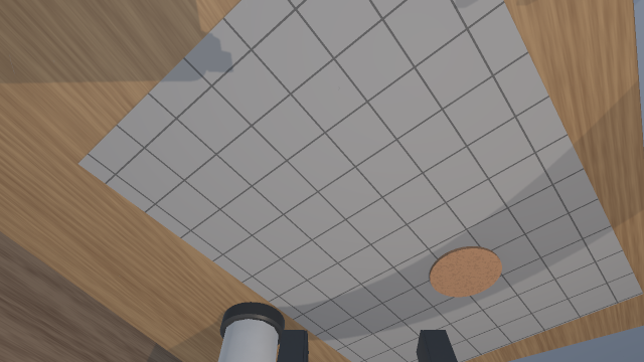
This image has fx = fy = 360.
> Find the distance between the coaster seen at column 465, row 272 and the camera.
a. 45.8 centimetres b. 28.6 centimetres
a. 45.8 centimetres
> Which one is more in the foreground, point column 65, row 221 or point column 464, row 302?
a. point column 464, row 302 b. point column 65, row 221
b. point column 65, row 221
> What's the z-distance of point column 322, row 8 from the camera?
a. 29.2 centimetres b. 13.9 centimetres
a. 29.2 centimetres
> Depth reading at point column 34, row 166?
a. 37.8 centimetres b. 17.4 centimetres c. 82.3 centimetres
a. 37.8 centimetres
> whether point column 493, row 101 is farther from the viewer than point column 412, row 192
a. No b. Yes
a. No
> Where along the depth axis is point column 186, row 7, counting from the camera?
a. 29.4 centimetres b. 10.3 centimetres c. 17.4 centimetres
a. 29.4 centimetres
> Checking: how far is the coaster seen at column 465, row 272 from point column 65, row 221?
a. 96.8 centimetres b. 192.2 centimetres c. 48.8 centimetres
c. 48.8 centimetres
